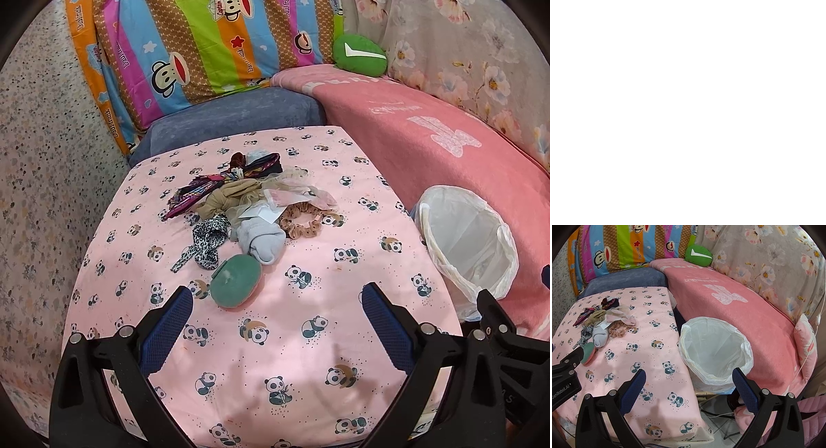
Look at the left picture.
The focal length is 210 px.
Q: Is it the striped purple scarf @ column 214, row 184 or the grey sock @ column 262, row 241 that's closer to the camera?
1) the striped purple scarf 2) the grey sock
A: 2
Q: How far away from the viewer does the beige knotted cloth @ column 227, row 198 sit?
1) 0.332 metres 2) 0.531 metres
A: 1
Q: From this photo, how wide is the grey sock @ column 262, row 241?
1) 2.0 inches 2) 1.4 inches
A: 1
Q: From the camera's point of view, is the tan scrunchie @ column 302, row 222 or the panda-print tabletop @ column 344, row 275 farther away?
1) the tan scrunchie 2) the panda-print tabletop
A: 1
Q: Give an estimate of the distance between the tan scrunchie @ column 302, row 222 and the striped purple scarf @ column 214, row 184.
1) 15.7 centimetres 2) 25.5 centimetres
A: 1
